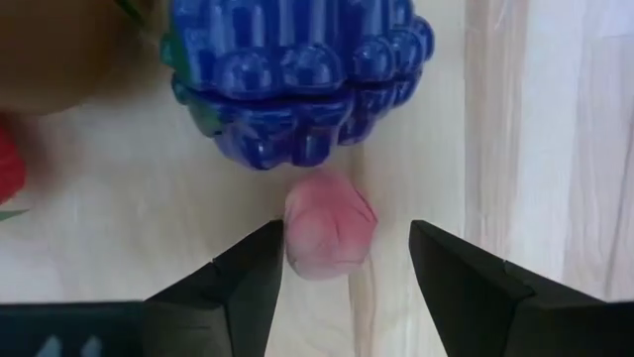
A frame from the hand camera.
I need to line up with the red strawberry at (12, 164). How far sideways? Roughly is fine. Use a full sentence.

Compared with the fingertips, the red strawberry at (12, 164) sits off to the side by 9 cm to the left.

